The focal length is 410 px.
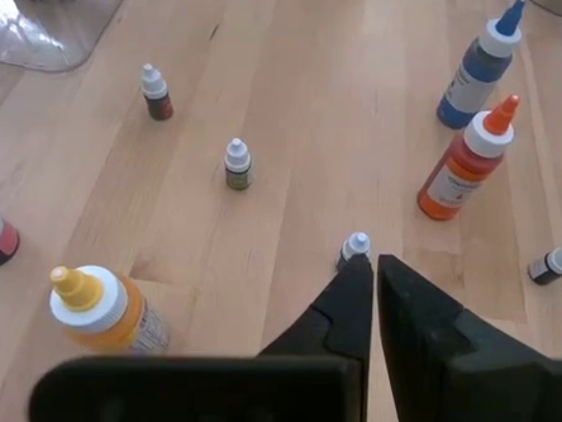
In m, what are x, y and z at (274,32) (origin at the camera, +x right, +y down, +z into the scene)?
(-0.006, -0.178, 0.415)

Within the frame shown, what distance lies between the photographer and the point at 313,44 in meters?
0.409

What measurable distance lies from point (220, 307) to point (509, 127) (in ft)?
0.712

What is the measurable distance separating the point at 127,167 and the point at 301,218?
0.456ft

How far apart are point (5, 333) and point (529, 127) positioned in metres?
0.445

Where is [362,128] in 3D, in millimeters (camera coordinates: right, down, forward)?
(73, -73, 360)

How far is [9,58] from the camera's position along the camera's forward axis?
1.228 feet

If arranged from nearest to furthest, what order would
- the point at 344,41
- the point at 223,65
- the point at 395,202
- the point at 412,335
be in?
the point at 412,335
the point at 395,202
the point at 223,65
the point at 344,41

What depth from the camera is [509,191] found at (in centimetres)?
33.4

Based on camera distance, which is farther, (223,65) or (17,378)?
(223,65)

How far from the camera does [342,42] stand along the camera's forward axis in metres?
0.414

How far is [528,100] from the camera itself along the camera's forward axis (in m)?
0.389

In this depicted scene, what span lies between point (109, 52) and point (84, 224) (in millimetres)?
174

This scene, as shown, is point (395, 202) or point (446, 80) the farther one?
point (446, 80)

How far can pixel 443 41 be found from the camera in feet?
1.395

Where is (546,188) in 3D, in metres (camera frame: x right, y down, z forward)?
(0.233, -0.020, 0.338)

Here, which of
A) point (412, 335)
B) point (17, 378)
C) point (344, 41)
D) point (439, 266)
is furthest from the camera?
point (344, 41)

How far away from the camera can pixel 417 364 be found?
7.2 cm

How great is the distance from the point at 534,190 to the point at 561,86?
0.150 metres

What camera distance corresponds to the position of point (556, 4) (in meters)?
0.456

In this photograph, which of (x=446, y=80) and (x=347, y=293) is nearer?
(x=347, y=293)

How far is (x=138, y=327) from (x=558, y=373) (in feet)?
0.658

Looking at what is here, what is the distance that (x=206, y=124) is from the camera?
353 mm
